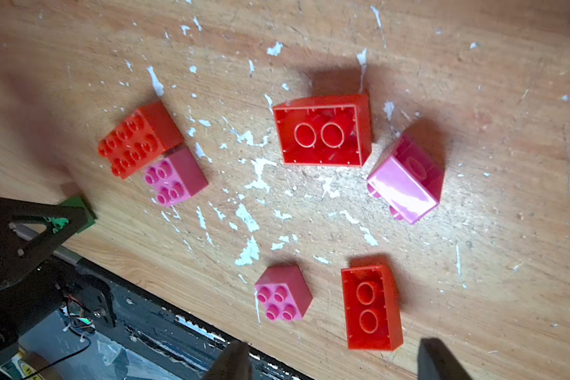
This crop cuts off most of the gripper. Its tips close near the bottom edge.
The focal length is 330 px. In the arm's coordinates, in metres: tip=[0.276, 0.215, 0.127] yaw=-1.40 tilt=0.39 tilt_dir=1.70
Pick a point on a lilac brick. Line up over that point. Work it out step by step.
Lilac brick: at (407, 179)
Spot straight below the gripper: (398, 211)
Offset right in the picture: about 0.002 m
Offset up in the picture: about 0.017 m
Picture right, in the arm's axes = (cos(yaw), sin(yaw)) = (cos(-1.40), sin(-1.40)) = (0.170, -0.985)
Picture up, in the arm's axes = (-sin(yaw), cos(yaw)) = (0.985, 0.170)
Move = offset right * picture right + offset up * picture up = 0.002 * (0.170, -0.985) + 0.017 * (0.985, 0.170) = (0.017, 0.001) m
Target = tip + move = (0.276, 0.215) + (0.017, 0.001) = (0.293, 0.216) m
Distance to move = sqrt(0.017^2 + 0.001^2) = 0.017 m
Lined up before moving (within 0.02 m)? 0.017 < 0.02, so yes
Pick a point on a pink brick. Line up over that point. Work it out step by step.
Pink brick: at (175, 179)
Spot straight below the gripper: (398, 211)
Offset right in the picture: about -0.164 m
Offset up in the picture: about -0.021 m, ignoring height (the point only appears above the landing spot because of the viewpoint)
Picture right, in the arm's axes = (cos(yaw), sin(yaw)) = (cos(-1.40), sin(-1.40)) = (0.170, -0.985)
Picture up, in the arm's axes = (-sin(yaw), cos(yaw)) = (0.985, 0.170)
Move = offset right * picture right + offset up * picture up = -0.164 * (0.170, -0.985) + (-0.021) * (0.985, 0.170) = (-0.049, 0.158) m
Target = tip + move = (0.276, 0.215) + (-0.049, 0.158) = (0.227, 0.373) m
Distance to move = sqrt((-0.049)^2 + 0.158^2) = 0.165 m
Lined up before moving (within 0.02 m)? 0.165 >= 0.02, so no
